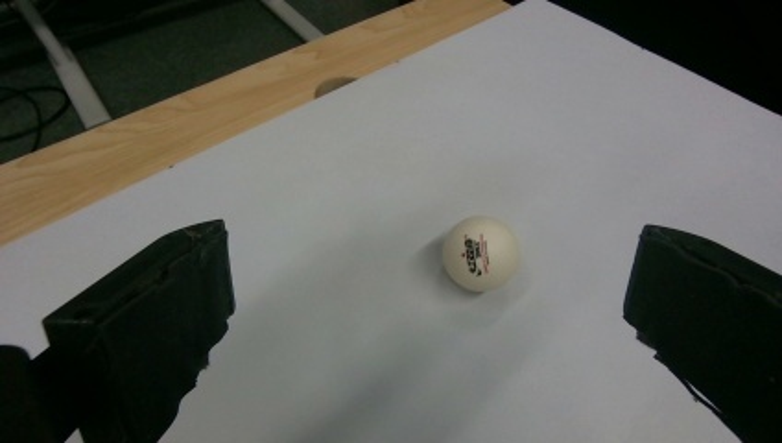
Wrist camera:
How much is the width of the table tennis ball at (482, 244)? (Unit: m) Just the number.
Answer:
0.038
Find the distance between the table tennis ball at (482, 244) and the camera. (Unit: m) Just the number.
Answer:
0.196
